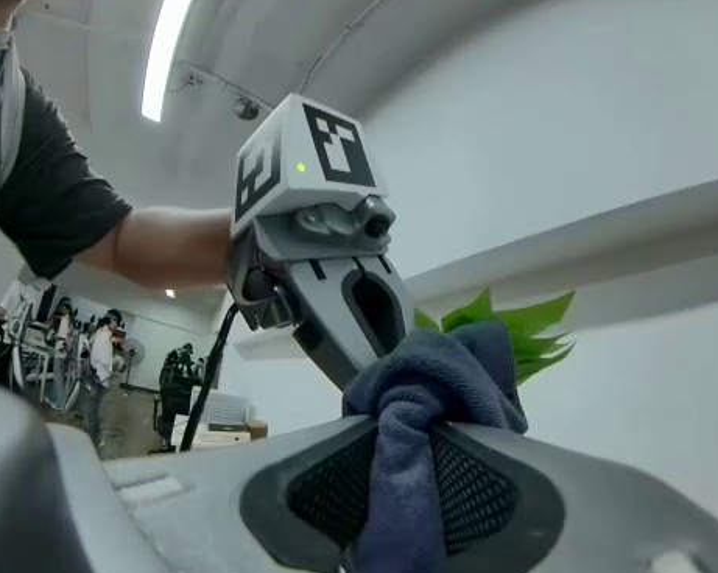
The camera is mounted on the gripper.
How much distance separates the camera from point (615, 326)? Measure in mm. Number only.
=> 276
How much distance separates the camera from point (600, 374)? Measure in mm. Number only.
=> 274
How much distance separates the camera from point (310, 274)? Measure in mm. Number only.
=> 133
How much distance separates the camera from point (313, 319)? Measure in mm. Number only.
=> 126
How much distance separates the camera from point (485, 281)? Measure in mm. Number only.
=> 520
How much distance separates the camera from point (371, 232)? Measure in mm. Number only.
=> 161
